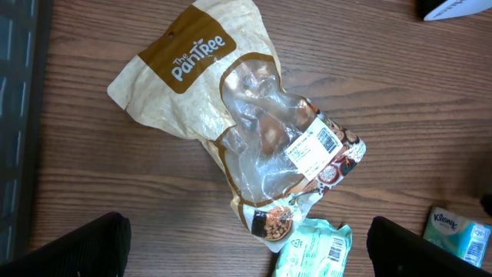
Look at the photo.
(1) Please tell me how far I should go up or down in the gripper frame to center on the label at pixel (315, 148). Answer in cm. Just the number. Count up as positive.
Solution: -3.8
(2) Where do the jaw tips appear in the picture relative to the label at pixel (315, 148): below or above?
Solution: below
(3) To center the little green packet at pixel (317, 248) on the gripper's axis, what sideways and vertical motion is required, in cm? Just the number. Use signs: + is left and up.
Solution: -7.3, -14.3
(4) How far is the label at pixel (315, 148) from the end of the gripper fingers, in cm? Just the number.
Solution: 15.4
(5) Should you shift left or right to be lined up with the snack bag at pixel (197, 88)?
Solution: left
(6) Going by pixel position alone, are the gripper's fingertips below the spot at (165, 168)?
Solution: yes
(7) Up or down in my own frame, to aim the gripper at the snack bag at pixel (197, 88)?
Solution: up
